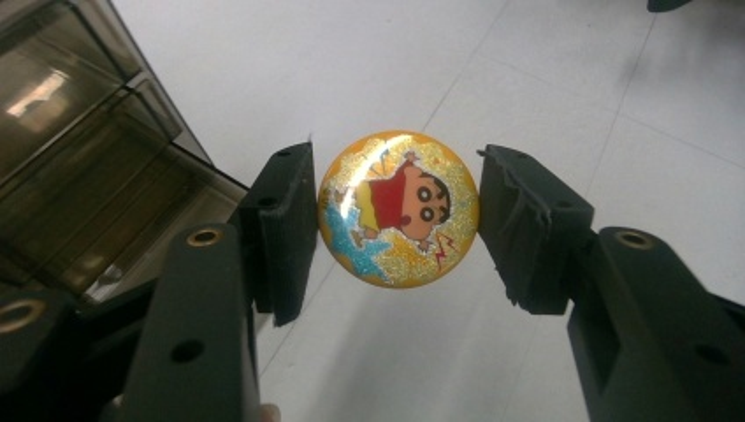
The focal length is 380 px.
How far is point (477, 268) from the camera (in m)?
0.178
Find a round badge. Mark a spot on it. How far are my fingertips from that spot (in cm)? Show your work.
Where the fingertips would meet: at (389, 194), depth ≈ 10.8 cm
Round badge: at (396, 196), depth ≈ 9.2 cm
Ahead = object depth - fingertip depth = 9.2 - 10.8 = -1.6 cm
Right of the fingertips ≈ 0.1 cm
Down from the fingertips ≈ 0.1 cm
Straight-line distance = √(ahead² + right² + down²) = √((-1.6)² + 0.1² + 0.1²) = 1.6 cm
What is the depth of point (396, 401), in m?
0.153
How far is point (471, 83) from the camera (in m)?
0.229
